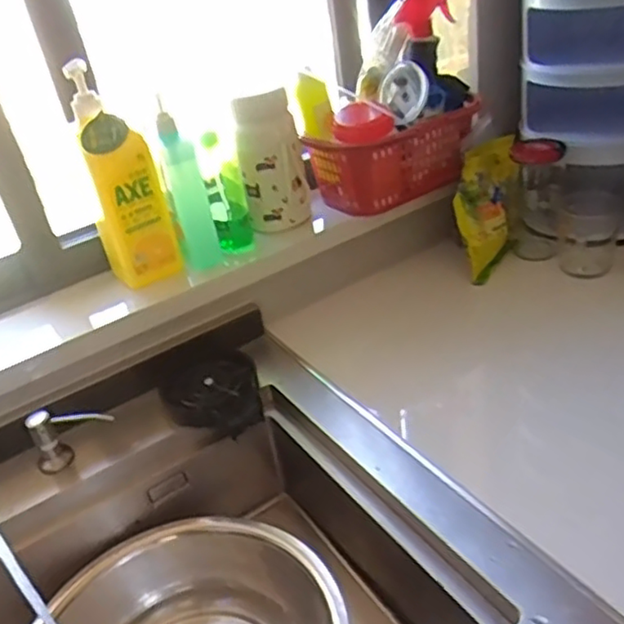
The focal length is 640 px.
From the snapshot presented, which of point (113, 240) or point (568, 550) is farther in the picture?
point (568, 550)

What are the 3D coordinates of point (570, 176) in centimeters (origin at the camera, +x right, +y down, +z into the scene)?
(39.7, -20.9, 99.0)

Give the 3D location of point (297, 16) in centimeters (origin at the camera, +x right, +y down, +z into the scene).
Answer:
(-2.2, -46.4, 101.2)

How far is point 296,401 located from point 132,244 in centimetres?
29.6

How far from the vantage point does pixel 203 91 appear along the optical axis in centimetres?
117.1

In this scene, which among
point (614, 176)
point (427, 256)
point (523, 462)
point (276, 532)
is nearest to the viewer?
point (276, 532)

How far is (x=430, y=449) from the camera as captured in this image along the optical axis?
1372 mm

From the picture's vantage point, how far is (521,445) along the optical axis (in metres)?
1.335

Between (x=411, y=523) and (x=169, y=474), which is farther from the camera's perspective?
(x=169, y=474)

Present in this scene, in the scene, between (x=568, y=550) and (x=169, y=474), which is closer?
(x=169, y=474)

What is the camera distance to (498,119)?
1.052 m

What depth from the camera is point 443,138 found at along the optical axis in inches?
37.42

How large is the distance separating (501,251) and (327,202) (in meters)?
0.286

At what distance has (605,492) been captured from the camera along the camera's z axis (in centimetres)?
134.6

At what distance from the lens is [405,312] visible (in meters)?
1.178

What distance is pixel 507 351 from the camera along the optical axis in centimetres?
117.3

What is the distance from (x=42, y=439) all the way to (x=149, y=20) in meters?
0.764

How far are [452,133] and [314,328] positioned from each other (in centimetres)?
45.9

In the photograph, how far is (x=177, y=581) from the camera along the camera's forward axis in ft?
2.397

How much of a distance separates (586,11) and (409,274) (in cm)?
47.1

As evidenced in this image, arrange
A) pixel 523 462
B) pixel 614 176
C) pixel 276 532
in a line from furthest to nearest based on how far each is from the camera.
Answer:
pixel 523 462 > pixel 614 176 > pixel 276 532

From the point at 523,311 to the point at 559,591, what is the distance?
0.628 metres

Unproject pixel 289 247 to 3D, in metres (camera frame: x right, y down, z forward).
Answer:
(-0.035, -0.101, 1.002)
